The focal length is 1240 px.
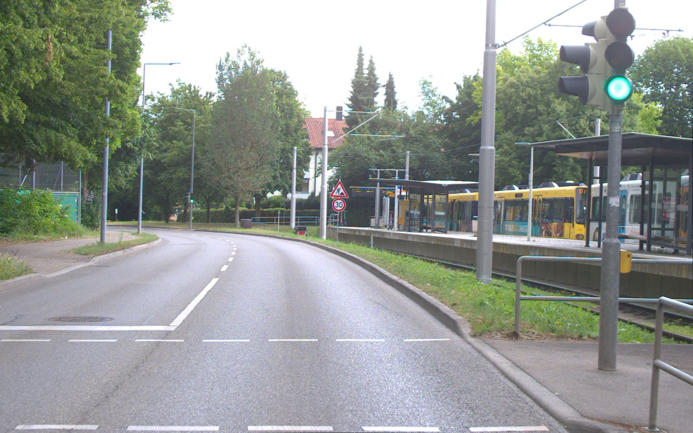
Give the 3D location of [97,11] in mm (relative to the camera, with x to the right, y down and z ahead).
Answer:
(-6095, -4923, 30536)

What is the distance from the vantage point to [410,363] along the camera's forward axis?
39.2 feet

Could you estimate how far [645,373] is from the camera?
1132 cm

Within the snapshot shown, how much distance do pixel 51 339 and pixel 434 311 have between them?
5.86 metres

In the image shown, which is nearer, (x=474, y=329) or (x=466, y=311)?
(x=474, y=329)

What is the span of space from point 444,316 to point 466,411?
23.2 ft

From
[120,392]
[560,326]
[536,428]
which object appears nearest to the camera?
[536,428]

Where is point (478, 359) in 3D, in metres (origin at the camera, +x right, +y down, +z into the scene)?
(1.33, 1.45, 12.21)

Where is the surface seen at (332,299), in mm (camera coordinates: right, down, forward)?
(-193, 1402, 19983)

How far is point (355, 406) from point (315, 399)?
46cm

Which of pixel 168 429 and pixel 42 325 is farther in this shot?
pixel 42 325

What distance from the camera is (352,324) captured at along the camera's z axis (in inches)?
619

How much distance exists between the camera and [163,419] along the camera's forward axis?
351 inches

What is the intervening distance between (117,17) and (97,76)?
1.54 m

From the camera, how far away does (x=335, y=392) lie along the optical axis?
1019cm

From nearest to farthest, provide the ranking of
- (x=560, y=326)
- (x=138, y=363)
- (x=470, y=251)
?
(x=138, y=363)
(x=560, y=326)
(x=470, y=251)

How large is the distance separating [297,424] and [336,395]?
53.4 inches

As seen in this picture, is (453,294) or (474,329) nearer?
(474,329)

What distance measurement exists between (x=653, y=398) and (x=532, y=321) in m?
4.68

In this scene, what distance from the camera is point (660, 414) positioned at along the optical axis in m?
8.73

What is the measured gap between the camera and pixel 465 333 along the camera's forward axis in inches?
558

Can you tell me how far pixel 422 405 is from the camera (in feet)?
31.7

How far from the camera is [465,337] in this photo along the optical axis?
1406 centimetres
